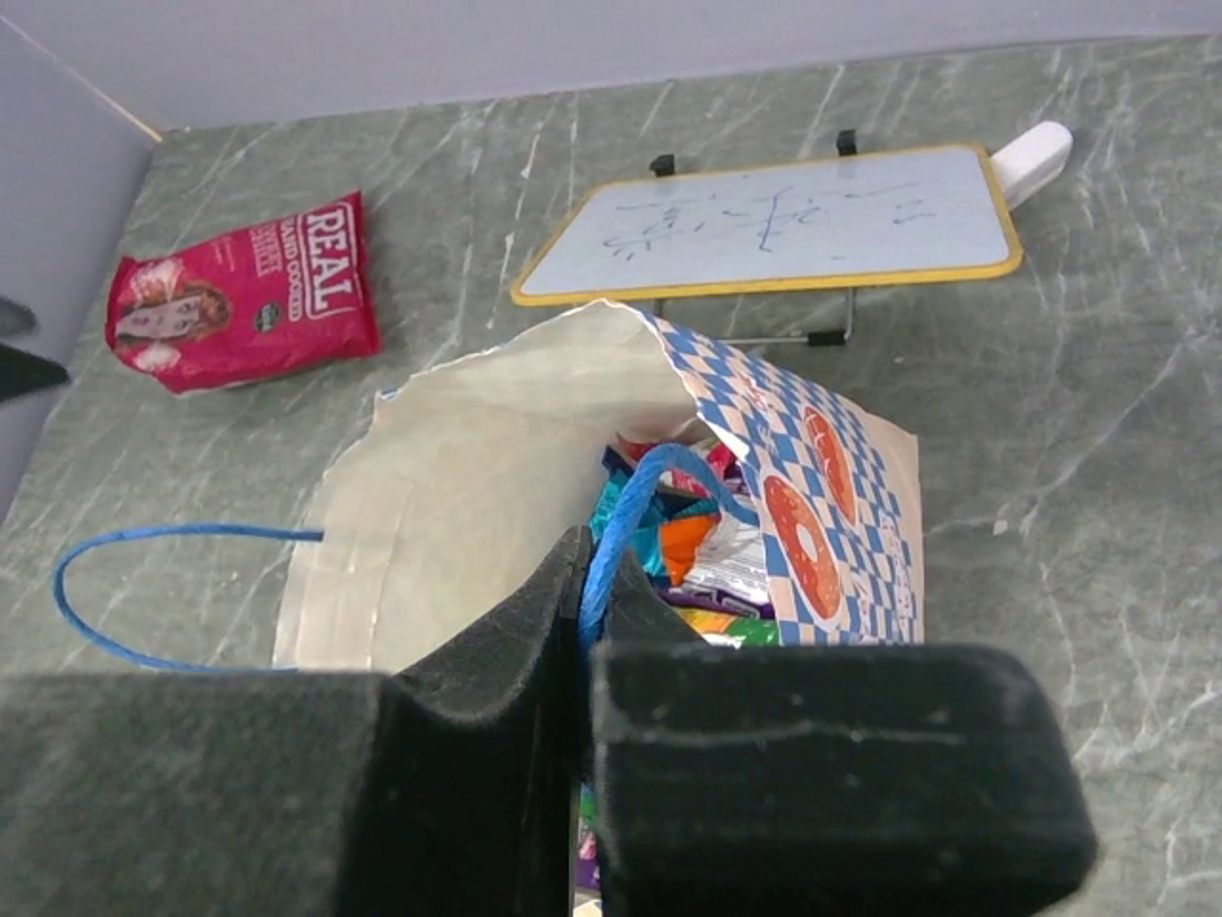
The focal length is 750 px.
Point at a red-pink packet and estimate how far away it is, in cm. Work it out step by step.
Pixel: (264, 300)
Edge pixels: (106, 331), (363, 274)
Size in pixels = √((363 - 106)² + (331 - 274)²) = 263 px
Physical size ≈ 24.1 cm
Distance = focal length · physical size / size in pixels = 750 · 24.1 / 263 = 68.7 cm
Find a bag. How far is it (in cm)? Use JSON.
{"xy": [472, 467], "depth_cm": 40.6}
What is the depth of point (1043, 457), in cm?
48.3
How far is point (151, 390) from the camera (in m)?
0.743
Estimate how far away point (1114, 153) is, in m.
0.534
